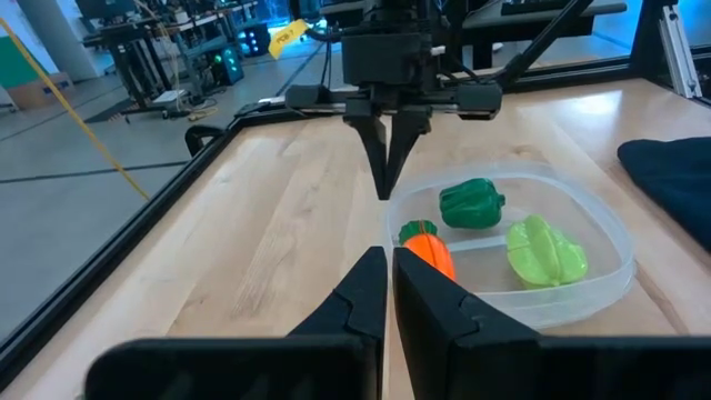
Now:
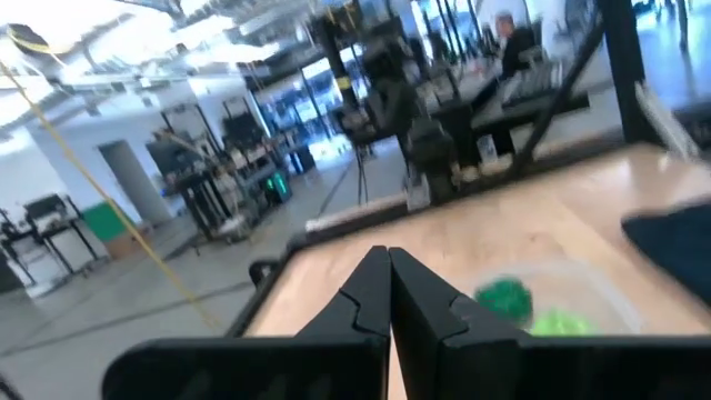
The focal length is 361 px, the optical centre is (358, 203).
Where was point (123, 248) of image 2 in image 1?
[34, 99]
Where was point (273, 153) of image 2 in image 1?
[226, 25]
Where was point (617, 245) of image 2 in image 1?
[607, 168]
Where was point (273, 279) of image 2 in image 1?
[214, 150]
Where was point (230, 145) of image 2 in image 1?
[175, 2]
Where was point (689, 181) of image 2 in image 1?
[686, 119]
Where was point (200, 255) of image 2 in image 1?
[130, 123]
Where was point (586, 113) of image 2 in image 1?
[584, 38]
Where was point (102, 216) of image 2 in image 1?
[4, 55]
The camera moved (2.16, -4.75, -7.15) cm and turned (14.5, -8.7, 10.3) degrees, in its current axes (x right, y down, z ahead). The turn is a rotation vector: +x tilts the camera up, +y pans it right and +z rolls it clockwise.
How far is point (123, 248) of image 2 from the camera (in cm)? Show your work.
In image 1: (34, 99)
Lens distortion: small
With the camera's turn undone = (34, 99) rotated by (-14.5, 8.7, -10.3) degrees = (123, 246)
Parallax in y = 246 - 248 = -2 px, too small to triangulate
Depth by eye ~ 509.5 cm
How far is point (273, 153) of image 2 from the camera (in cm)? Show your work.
In image 1: (226, 25)
Lens distortion: small
With the camera's turn undone = (226, 25) rotated by (-14.5, 8.7, -10.3) degrees = (275, 151)
Parallax in x = 275 - 273 = 2 px, too small to triangulate
Depth by eye ~ 487.5 cm
